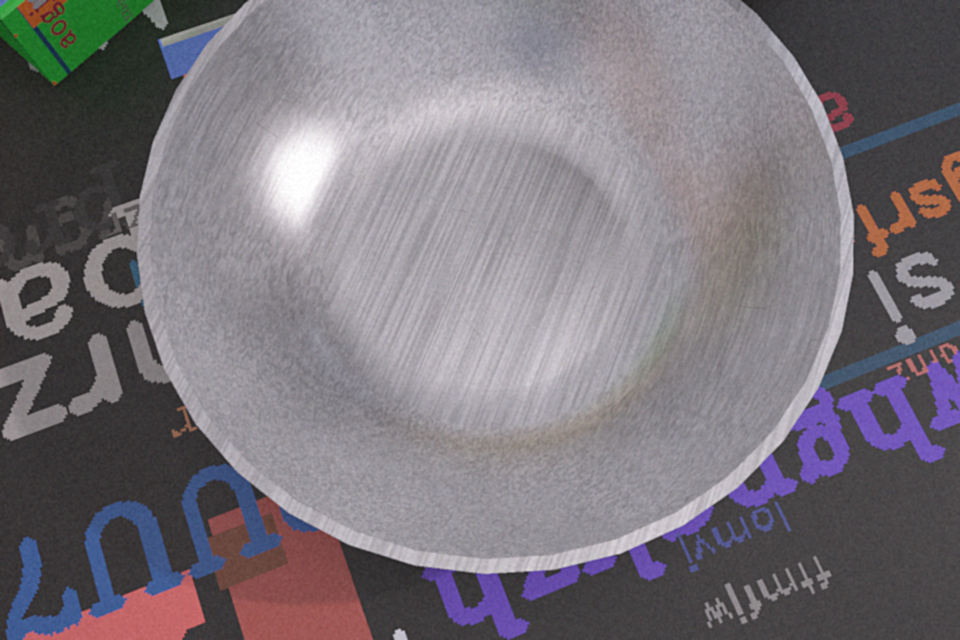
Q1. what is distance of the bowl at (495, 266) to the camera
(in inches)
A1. Roughly 10.5 inches.

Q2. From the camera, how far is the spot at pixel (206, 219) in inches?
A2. That's 9.7 inches.

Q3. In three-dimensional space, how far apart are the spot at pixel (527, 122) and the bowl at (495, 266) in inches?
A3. Straight line: 1.8 inches.

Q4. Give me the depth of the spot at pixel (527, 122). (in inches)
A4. About 11.0 inches from the camera.

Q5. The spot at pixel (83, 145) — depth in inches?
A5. The camera is 11.2 inches from the spot at pixel (83, 145).

